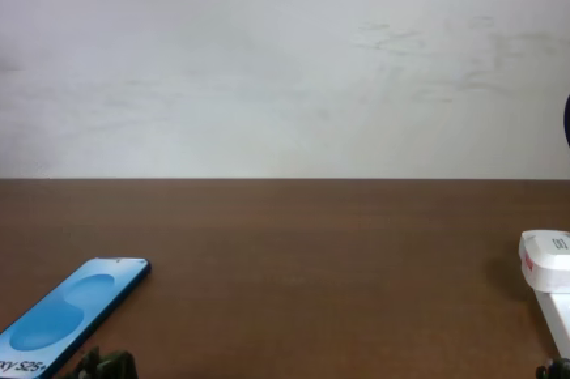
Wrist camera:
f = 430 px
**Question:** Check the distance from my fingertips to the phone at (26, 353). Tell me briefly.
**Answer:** The distance from the fingertips to the phone at (26, 353) is 35.1 cm.

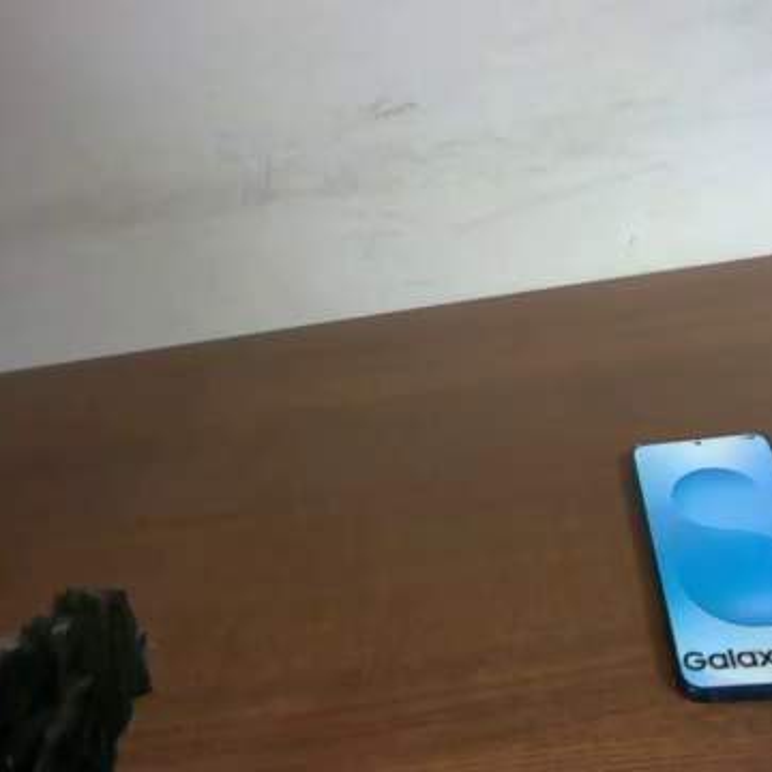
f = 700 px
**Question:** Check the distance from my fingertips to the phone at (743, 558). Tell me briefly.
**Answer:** The distance from the fingertips to the phone at (743, 558) is 25.2 cm.

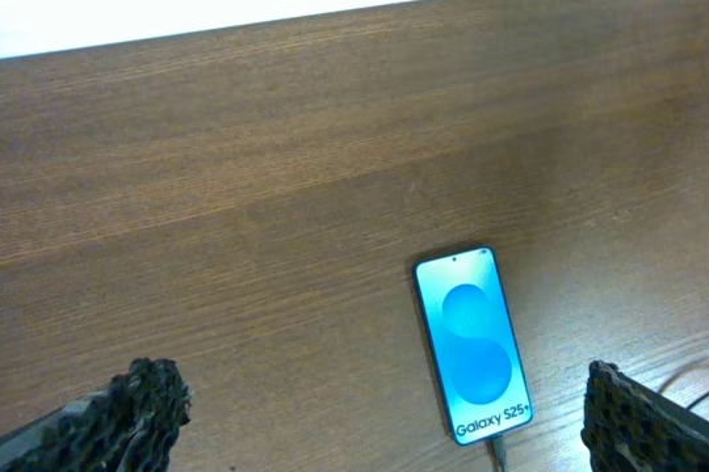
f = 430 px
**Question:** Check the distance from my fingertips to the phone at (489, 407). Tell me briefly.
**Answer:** The distance from the fingertips to the phone at (489, 407) is 29.9 cm.

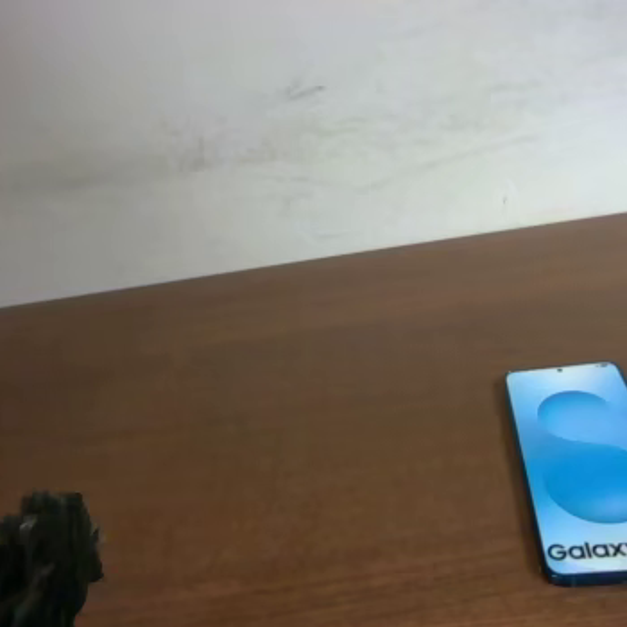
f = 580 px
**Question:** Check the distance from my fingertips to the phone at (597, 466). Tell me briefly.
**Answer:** The distance from the fingertips to the phone at (597, 466) is 25.2 cm.

